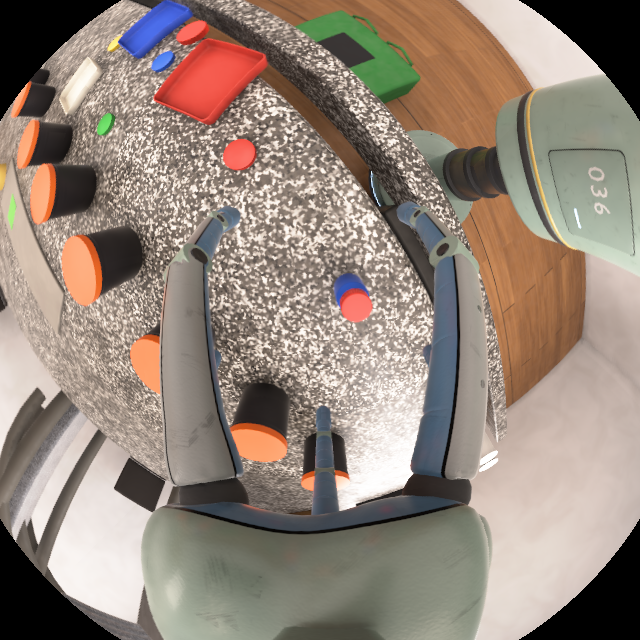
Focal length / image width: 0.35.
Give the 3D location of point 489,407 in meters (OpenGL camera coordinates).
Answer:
(0.611, -0.315, -0.616)

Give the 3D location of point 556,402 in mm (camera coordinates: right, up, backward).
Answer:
(2397, -836, -1283)

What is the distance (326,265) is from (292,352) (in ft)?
0.502

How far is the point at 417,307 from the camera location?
0.336 m

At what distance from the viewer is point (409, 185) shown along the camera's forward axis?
30.7 cm

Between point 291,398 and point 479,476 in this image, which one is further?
point 479,476

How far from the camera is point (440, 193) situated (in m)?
0.307

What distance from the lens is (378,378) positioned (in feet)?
1.308

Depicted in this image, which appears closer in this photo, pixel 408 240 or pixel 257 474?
pixel 408 240

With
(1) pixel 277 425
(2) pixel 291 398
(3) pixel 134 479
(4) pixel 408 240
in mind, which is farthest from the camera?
(3) pixel 134 479

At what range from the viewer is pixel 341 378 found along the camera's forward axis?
396 mm

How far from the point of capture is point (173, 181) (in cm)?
23.9

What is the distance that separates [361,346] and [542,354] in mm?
2337

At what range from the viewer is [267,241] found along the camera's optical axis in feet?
0.949

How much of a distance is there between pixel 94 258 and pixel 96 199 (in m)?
0.198

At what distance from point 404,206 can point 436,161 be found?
2.068ft

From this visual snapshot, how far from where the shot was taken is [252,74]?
163 millimetres

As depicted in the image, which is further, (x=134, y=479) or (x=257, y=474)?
(x=134, y=479)

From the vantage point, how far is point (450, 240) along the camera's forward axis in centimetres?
6.5

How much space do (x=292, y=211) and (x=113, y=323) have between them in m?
0.433

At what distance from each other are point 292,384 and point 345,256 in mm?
243

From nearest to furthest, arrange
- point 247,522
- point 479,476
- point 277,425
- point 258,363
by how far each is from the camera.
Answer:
point 247,522
point 277,425
point 258,363
point 479,476

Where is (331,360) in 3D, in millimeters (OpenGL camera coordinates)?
(19, -68, -378)
